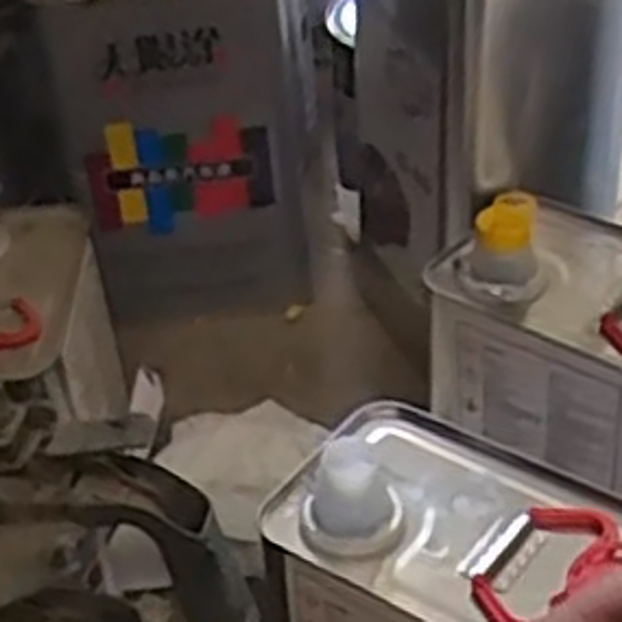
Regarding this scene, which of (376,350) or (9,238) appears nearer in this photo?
(9,238)

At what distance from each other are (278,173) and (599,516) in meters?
0.399

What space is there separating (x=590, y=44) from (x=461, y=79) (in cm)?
7.6

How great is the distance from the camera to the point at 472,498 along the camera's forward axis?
1.939 feet

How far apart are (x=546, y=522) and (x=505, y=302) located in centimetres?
16.0

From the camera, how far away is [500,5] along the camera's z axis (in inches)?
28.83

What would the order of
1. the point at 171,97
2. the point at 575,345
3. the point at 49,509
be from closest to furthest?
the point at 49,509
the point at 575,345
the point at 171,97

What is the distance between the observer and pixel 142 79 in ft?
2.811

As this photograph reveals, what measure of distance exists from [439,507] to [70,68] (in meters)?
0.423

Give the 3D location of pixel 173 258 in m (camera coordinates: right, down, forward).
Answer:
(-0.098, -0.037, 0.923)

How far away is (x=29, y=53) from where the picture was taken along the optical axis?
924 mm

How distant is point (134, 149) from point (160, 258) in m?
0.083

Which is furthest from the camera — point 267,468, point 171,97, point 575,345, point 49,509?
point 171,97

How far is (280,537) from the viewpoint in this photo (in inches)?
22.50

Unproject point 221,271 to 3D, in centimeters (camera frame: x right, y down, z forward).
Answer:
(-6.5, -2.8, 93.1)

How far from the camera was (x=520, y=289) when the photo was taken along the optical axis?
2.333 feet

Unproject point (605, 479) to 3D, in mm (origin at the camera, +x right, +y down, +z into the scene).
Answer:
(154, 89, 684)

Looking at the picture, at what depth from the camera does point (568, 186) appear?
0.820m

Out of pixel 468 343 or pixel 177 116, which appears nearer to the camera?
pixel 468 343

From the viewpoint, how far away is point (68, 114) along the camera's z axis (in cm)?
87.6

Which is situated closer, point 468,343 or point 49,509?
point 49,509

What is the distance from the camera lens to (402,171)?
2.732 feet

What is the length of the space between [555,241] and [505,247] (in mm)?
52
